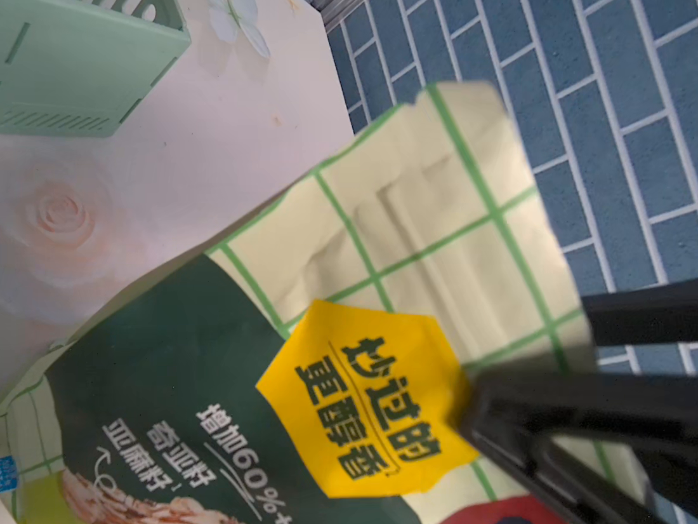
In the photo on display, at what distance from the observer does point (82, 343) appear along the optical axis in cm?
10.2

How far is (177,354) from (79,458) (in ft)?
0.171

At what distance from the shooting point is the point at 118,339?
98 mm

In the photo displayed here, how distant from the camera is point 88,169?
24.1 centimetres

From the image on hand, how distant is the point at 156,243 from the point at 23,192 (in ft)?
0.268

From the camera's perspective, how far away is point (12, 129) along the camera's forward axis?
204mm

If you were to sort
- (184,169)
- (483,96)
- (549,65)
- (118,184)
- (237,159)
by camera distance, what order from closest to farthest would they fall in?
(483,96) < (118,184) < (184,169) < (237,159) < (549,65)

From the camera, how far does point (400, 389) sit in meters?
0.099

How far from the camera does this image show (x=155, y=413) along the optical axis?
10.0cm

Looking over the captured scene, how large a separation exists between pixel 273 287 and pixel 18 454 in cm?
12.1

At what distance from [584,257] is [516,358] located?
0.491 m

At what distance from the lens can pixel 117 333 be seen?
0.098m

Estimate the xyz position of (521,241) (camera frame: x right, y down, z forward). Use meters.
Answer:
(0.034, -0.003, 0.096)

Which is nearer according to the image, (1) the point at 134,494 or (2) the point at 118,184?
(1) the point at 134,494

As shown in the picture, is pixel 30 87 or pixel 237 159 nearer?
pixel 30 87

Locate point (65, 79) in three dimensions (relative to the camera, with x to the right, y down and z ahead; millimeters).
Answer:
(-137, -82, 195)

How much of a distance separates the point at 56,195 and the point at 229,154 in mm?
164

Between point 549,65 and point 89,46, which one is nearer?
point 89,46

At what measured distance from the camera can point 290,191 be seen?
3.58 inches

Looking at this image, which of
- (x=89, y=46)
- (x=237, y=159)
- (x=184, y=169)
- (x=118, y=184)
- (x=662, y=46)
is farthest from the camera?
(x=662, y=46)

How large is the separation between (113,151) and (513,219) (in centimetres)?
25.4

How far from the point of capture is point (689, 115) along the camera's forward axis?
1.650 ft

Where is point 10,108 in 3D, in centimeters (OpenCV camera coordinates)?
(-16.4, -7.0, 19.0)
